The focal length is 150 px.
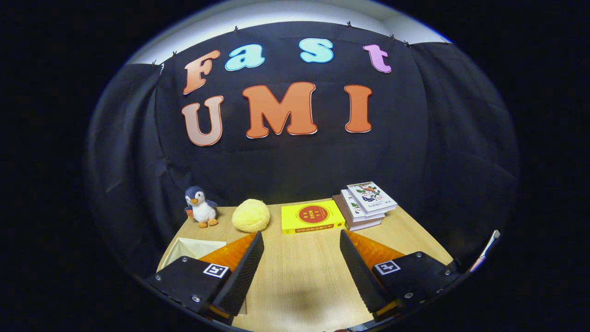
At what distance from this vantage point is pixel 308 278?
34.0 cm

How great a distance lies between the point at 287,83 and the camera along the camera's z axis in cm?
60.4

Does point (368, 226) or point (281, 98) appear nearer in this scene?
point (368, 226)

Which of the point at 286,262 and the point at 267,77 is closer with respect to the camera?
the point at 286,262

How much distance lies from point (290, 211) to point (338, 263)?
0.328 meters

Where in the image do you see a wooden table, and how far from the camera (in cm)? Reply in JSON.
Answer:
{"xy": [299, 272], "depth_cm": 36.5}

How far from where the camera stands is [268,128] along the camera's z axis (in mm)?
700

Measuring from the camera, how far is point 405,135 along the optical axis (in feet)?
2.309

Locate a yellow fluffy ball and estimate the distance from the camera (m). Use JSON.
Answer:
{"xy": [250, 215], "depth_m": 0.532}

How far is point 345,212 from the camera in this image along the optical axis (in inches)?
23.18

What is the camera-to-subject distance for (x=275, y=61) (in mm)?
549

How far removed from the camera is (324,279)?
0.330m

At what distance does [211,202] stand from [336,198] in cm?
59.7

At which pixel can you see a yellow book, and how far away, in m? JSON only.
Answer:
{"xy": [312, 216], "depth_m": 0.588}

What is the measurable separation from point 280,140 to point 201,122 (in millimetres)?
489

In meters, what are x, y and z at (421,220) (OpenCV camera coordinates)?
(1.035, 0.471, 0.913)

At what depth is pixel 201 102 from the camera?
630 mm

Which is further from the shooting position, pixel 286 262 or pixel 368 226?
pixel 368 226

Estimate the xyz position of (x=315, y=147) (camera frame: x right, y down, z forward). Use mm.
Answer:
(76, -137, 738)

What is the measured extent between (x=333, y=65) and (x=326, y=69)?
0.054 metres

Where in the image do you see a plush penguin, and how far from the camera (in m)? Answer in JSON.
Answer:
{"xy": [201, 207], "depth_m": 0.570}
